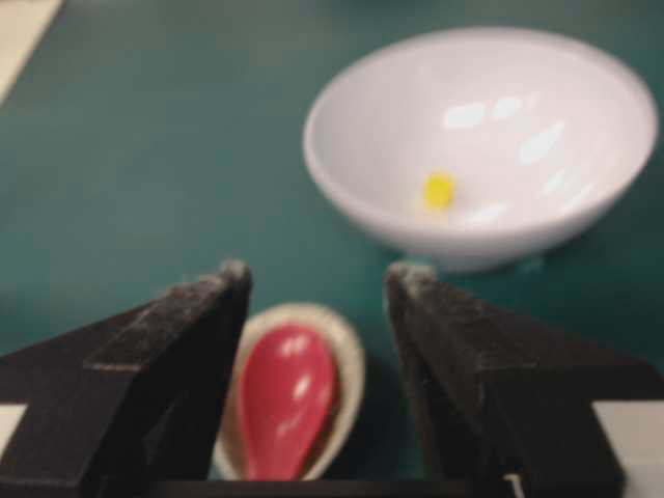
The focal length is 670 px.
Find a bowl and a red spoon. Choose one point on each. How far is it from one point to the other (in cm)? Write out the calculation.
Bowl: at (541, 125), depth ≈ 35.8 cm
Red spoon: at (288, 374), depth ≈ 27.6 cm
Offset across the image ≈ 17.5 cm
Depth offset = 35.8 − 27.6 = 8.2 cm
Straight-line distance = √(offset across the image² + depth offset²) = √(17.5² + 8.2²) = 19.3 cm
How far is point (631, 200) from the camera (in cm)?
35.1
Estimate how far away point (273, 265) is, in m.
0.358
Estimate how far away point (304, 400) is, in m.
0.267
